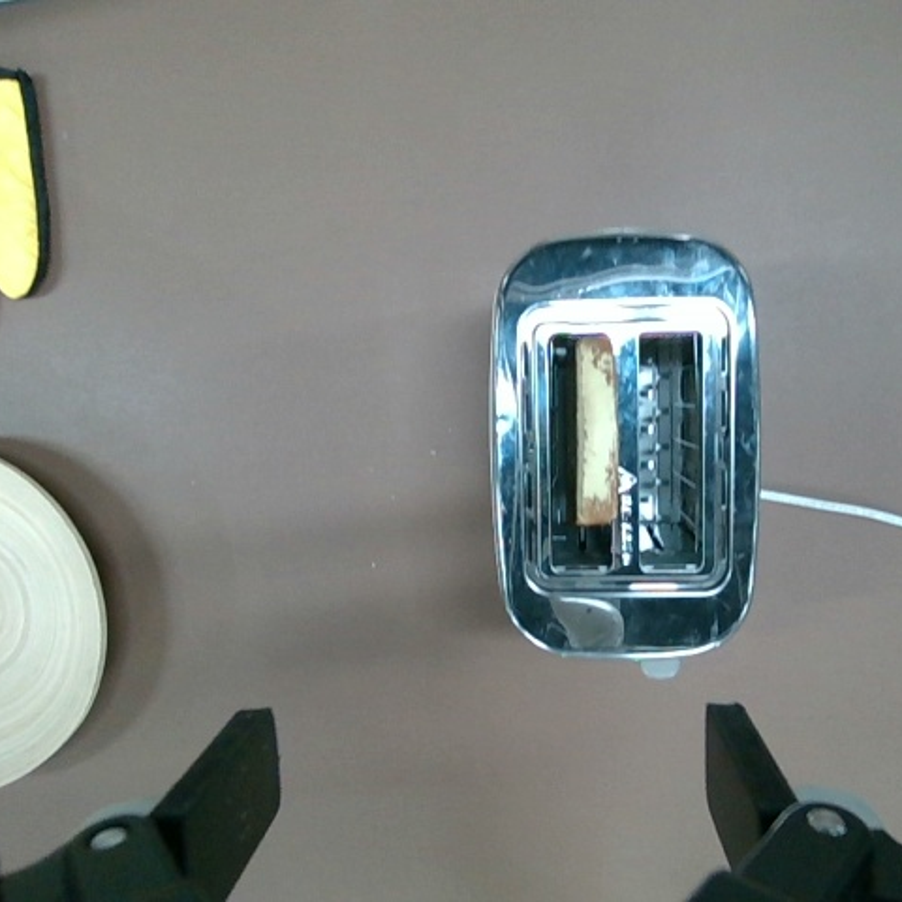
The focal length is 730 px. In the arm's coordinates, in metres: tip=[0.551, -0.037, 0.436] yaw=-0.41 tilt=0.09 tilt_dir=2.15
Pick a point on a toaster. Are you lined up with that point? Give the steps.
Toaster: at (628, 472)
Spot straight below the gripper: (551, 525)
Error right in the image ≈ 0.045 m
Error up in the image ≈ 0.030 m
Image right, in the arm's axes = (cos(yaw), sin(yaw)) = (cos(-0.41), sin(-0.41)) = (0.917, -0.399)
Image up, in the arm's axes = (-sin(yaw), cos(yaw)) = (0.399, 0.917)
Move = error right * image right + error up * image up = 0.045 * (0.917, -0.399) + 0.030 * (0.399, 0.917) = (0.053, 0.010) m
Goal = tip + move = (0.551, -0.037) + (0.053, 0.010) = (0.604, -0.027) m
Length of the move = sqrt(0.053^2 + 0.010^2) = 0.054 m
Lined up (within 0.02 m)? 0.054 >= 0.02, so no
